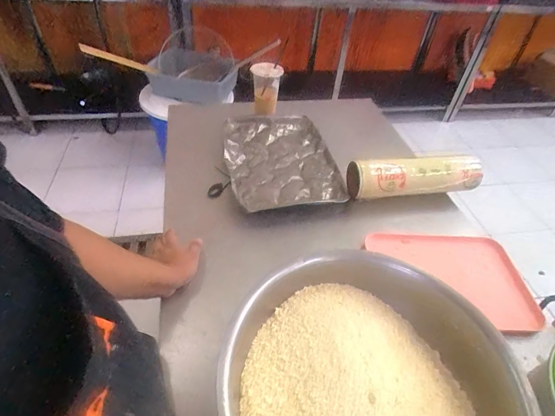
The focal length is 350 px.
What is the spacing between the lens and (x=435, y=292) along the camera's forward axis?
534 millimetres

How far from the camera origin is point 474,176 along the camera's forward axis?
2.819ft

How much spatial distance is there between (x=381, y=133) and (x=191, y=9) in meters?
1.703

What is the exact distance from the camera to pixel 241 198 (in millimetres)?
816

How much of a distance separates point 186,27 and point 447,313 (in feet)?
7.328

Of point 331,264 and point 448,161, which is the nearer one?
point 331,264

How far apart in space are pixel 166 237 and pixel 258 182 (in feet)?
0.878

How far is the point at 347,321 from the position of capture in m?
0.530

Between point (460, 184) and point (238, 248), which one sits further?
point (460, 184)

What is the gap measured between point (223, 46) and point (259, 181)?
1.510 metres

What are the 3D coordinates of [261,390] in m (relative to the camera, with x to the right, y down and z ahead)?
(-0.022, 0.248, 0.473)

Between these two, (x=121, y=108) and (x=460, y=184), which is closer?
(x=460, y=184)

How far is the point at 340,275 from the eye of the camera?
0.585m

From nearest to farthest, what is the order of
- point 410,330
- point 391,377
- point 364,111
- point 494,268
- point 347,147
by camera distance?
point 391,377 < point 410,330 < point 494,268 < point 364,111 < point 347,147

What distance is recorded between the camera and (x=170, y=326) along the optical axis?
59.8 centimetres

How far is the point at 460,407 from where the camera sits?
1.591 ft

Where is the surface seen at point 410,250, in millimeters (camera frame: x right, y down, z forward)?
(287, 92, 753)

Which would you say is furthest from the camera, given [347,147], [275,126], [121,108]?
[121,108]

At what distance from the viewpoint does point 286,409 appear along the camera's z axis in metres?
0.450

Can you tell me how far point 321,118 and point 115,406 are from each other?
1206 millimetres

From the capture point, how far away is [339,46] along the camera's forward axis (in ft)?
8.128

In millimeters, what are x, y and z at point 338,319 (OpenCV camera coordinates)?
(93, 169, 531)

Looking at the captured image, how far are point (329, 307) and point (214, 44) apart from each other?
2022 millimetres
